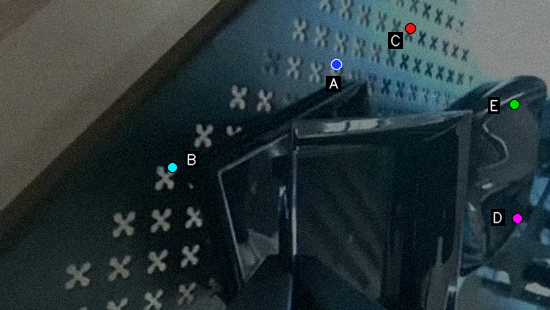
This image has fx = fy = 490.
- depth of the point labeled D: 9.9 in
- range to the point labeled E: 9.1 in
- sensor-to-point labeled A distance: 6.8 in
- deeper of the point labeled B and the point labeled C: the point labeled C
